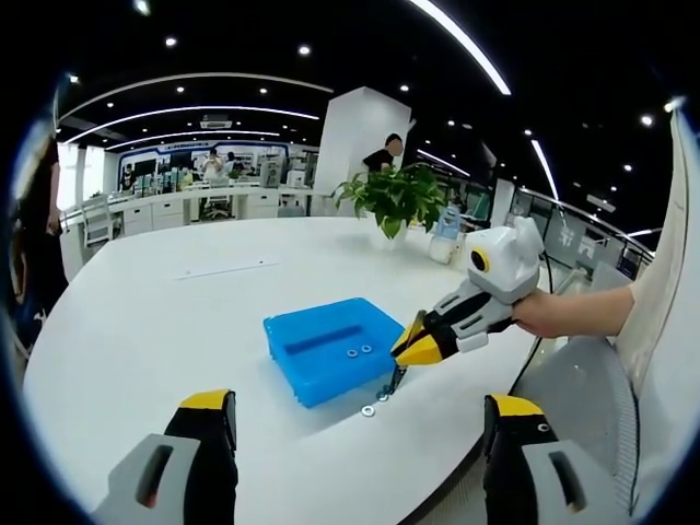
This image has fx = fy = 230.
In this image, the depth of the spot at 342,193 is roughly 75 cm.
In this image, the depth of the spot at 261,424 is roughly 19 cm.
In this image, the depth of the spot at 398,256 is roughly 78 cm.
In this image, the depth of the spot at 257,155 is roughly 459 cm.
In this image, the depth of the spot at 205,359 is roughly 25 cm.
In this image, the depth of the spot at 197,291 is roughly 38 cm.
